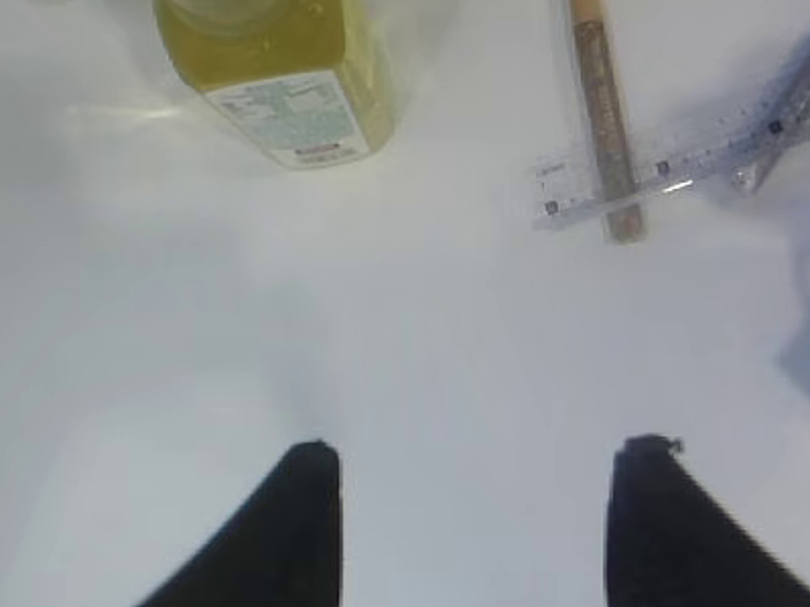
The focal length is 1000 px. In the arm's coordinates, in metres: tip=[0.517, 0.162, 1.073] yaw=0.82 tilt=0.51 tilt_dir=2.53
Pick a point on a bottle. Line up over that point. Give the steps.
Bottle: at (262, 27)
Spot straight below the gripper: (519, 423)
Error right in the picture ≈ -0.074 m
Error up in the picture ≈ 0.121 m
Picture right, in the arm's axes = (cos(yaw), sin(yaw)) = (cos(0.82), sin(0.82)) = (0.682, 0.731)
Picture up, in the arm's axes = (-sin(yaw), cos(yaw)) = (-0.731, 0.682)
Move = error right × picture right + error up × picture up = -0.074 × (0.682, 0.731) + 0.121 × (-0.731, 0.682) = (-0.139, 0.028) m
Target = tip + move = (0.517, 0.162) + (-0.139, 0.028) = (0.378, 0.190) m
Distance to move = √((-0.139)² + 0.028²) = 0.142 m
Already lined up (within 0.02 m)? 0.142 ≥ 0.02, so no
